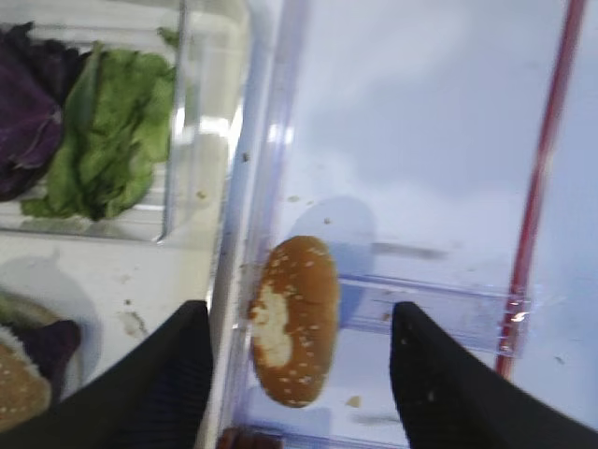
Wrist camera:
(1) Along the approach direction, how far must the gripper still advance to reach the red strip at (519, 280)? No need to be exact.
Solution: 0.16 metres
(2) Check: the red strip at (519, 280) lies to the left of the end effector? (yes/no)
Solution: no
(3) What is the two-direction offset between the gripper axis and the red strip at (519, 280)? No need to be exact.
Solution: right: 0.14 metres and down: 0.07 metres
